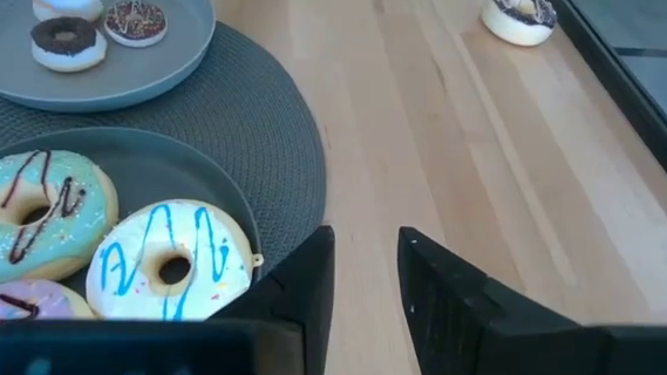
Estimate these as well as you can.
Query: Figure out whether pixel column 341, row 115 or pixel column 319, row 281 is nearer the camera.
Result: pixel column 319, row 281
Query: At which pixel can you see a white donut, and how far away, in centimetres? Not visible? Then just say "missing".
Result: column 170, row 259, 21.2 centimetres
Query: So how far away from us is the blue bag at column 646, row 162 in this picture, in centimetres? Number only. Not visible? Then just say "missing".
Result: missing
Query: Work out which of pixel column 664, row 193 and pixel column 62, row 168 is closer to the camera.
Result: pixel column 62, row 168
